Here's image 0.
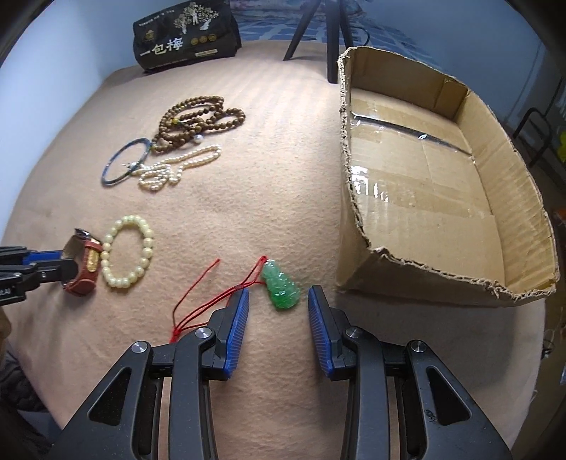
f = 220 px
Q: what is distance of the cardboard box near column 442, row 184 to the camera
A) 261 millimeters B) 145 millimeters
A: B)
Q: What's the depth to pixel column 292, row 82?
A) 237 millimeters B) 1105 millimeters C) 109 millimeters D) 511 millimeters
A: A)
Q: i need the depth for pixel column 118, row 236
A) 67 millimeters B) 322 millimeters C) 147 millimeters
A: C)
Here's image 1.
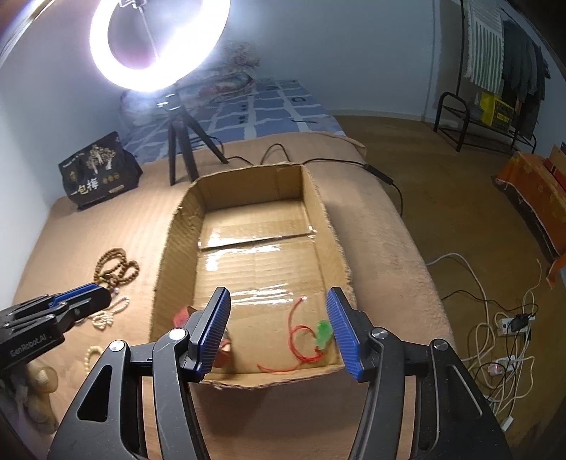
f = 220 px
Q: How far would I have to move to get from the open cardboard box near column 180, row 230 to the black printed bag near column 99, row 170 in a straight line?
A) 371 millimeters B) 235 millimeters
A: A)
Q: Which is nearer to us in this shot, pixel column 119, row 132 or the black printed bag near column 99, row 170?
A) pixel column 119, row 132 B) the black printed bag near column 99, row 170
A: B)
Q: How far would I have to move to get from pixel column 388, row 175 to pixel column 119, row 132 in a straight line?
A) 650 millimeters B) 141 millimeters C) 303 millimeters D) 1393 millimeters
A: D)
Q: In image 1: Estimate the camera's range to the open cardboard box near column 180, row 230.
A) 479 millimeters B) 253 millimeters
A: B)
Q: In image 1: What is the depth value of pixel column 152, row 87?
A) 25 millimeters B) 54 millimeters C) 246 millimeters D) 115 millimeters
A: C)
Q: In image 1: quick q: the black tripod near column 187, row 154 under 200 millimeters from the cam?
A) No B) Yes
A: A)
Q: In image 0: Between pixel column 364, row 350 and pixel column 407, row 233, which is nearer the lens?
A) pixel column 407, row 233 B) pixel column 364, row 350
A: B)
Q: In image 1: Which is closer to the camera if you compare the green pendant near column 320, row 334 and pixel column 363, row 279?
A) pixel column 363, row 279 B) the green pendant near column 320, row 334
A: B)
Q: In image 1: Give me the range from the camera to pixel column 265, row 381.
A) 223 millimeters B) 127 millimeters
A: B)
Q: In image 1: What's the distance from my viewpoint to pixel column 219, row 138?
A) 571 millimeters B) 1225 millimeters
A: A)
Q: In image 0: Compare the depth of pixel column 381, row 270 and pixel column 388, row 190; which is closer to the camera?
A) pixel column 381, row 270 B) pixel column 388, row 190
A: A)
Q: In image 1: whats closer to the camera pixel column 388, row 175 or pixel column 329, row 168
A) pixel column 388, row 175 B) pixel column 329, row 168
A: B)
